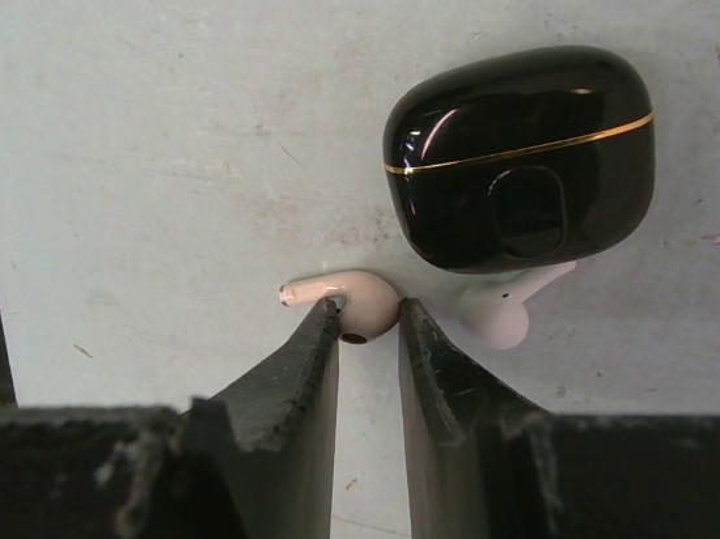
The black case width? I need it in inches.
2

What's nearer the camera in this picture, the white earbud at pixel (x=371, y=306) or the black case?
black case

